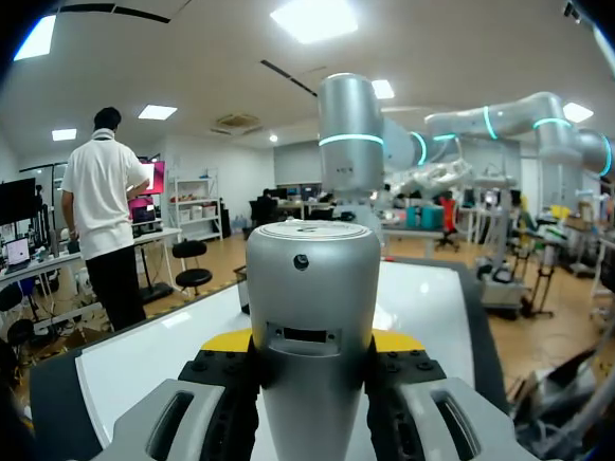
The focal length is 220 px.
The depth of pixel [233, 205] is 5599 millimetres.
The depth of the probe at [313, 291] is 68 millimetres.
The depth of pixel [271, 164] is 6407 millimetres.
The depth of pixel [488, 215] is 3497 millimetres.
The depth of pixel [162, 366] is 255 millimetres.
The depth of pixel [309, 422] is 72 millimetres.
